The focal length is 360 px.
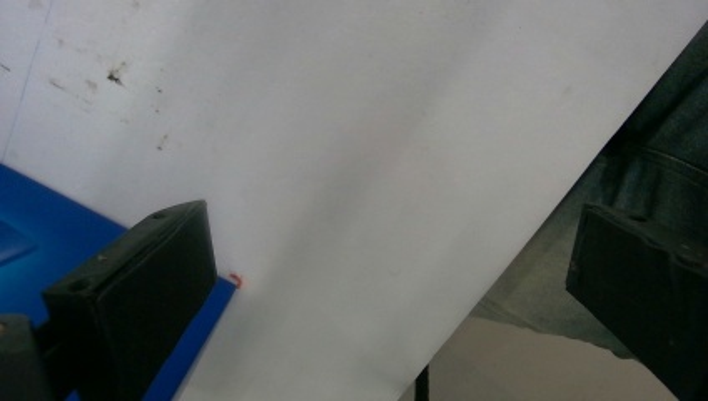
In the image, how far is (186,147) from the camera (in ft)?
0.686

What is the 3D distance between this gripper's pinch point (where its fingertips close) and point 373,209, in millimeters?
107

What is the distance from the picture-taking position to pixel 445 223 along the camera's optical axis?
22.3 centimetres

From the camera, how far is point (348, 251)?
0.229 m

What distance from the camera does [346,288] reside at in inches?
9.31

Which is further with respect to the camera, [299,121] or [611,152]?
[611,152]

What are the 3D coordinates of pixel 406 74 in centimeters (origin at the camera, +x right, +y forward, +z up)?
(2.8, 19.8, 6.9)

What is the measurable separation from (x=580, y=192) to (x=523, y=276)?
10.9 cm

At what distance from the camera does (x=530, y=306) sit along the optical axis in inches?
14.56

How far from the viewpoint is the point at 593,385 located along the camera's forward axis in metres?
1.082

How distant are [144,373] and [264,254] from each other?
162mm

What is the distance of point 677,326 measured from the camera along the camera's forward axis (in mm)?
65

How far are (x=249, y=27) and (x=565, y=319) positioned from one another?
0.391 m

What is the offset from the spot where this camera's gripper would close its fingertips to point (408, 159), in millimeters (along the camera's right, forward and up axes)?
(22, 98, 32)

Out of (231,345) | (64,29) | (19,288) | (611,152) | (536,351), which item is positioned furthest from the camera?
(536,351)

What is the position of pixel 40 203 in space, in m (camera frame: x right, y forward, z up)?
(-0.174, 0.200, -0.001)

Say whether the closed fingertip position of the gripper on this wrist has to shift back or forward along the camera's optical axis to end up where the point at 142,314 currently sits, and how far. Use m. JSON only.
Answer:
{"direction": "back", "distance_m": 0.046}

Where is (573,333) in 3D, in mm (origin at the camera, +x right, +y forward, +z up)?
(233, 383, -141)

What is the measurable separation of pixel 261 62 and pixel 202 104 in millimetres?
41

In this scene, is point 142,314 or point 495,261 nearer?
point 142,314

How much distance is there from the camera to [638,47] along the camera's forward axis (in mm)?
195

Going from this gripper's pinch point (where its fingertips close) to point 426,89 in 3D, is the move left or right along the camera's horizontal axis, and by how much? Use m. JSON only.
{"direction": "right", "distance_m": 0.030}

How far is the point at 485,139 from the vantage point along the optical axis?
0.208 m

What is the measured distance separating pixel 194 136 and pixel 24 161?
103 millimetres

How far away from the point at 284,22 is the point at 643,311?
19.0 centimetres

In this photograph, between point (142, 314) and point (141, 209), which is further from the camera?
point (141, 209)

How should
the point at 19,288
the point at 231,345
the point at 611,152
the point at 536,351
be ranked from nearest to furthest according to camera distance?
1. the point at 19,288
2. the point at 231,345
3. the point at 611,152
4. the point at 536,351
